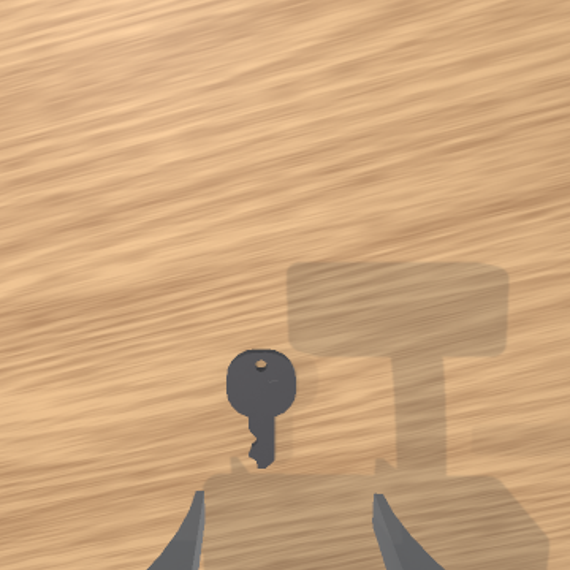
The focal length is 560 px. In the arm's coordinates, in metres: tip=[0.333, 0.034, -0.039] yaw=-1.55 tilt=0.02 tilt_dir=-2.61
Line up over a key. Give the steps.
Key: at (262, 396)
Spot straight below the gripper: (280, 435)
Error right in the image ≈ -0.007 m
Error up in the image ≈ 0.016 m
Image right, in the arm's axes = (cos(yaw), sin(yaw)) = (cos(-1.55), sin(-1.55)) = (0.021, -1.000)
Image up, in the arm's axes = (-sin(yaw), cos(yaw)) = (1.000, 0.021)
Move = error right × image right + error up × image up = -0.007 × (0.021, -1.000) + 0.016 × (1.000, 0.021) = (0.016, 0.007) m
Goal = tip + move = (0.333, 0.034) + (0.016, 0.007) = (0.349, 0.041) m
Distance to move = √(0.016² + 0.007²) = 0.017 m
Already lined up (within 0.02 m)? 0.017 < 0.02, so yes
